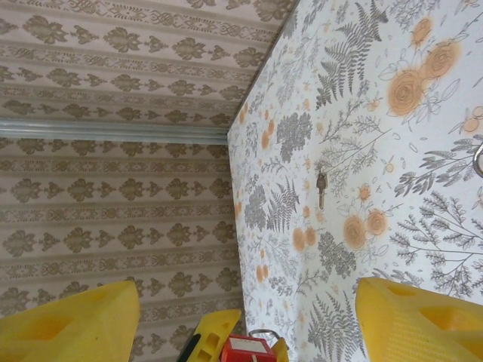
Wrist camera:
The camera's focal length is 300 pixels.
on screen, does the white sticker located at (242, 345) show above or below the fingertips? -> below
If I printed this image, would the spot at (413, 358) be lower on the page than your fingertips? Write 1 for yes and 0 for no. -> 1
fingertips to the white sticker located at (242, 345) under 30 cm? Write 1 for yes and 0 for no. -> 1
